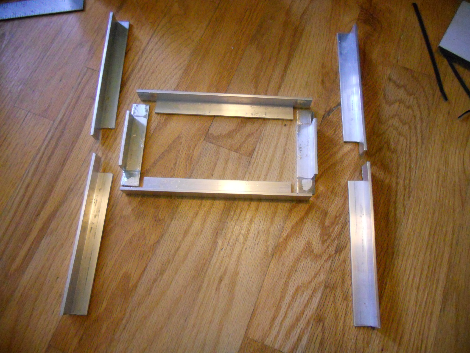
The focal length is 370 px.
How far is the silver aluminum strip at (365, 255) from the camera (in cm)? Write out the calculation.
Edges: (362, 166), (371, 327)
Actual span ≈ 16.1 cm
Span in pixels = sqrt((371 - 362)^2 + (327 - 166)^2) = 161 px
Depth = focal length * actual span / span in pixels = 370 * 16.1 / 161 = 37.0 cm
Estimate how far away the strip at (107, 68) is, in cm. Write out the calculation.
Edges: (113, 13), (94, 138)
Actual span ≈ 14.8 cm
Span in pixels = sqrt((113 - 94)^2 + (138 - 13)^2) = 126 px
Depth = focal length * actual span / span in pixels = 370 * 14.8 / 126 = 43.5 cm
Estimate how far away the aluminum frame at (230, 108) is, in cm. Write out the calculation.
Edges: (122, 140), (317, 149)
Actual span ≈ 21.4 cm
Span in pixels = sqrt((317 - 122)^2 + (149 - 140)^2) = 195 px
Depth = focal length * actual span / span in pixels = 370 * 21.4 / 195 = 40.6 cm
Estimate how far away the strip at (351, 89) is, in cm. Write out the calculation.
Edges: (352, 27), (362, 154)
Actual span ≈ 14.4 cm
Span in pixels = sqrt((362 - 352)^2 + (154 - 27)^2) = 127 px
Depth = focal length * actual span / span in pixels = 370 * 14.4 / 127 = 42.0 cm
